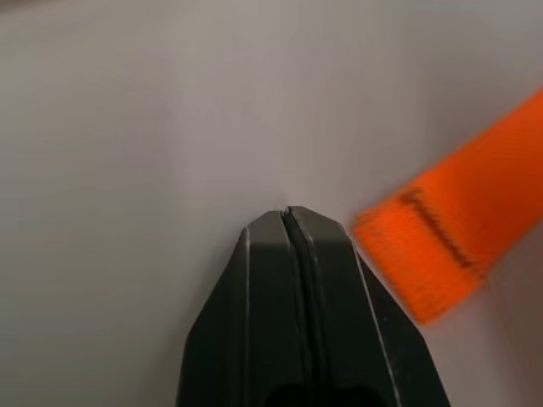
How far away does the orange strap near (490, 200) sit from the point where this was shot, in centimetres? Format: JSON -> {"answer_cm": 10.6}
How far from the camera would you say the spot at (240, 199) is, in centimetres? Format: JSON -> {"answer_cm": 10.3}
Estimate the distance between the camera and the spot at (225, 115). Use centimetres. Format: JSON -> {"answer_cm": 10.8}
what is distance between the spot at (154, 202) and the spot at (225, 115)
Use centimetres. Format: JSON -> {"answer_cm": 2.5}
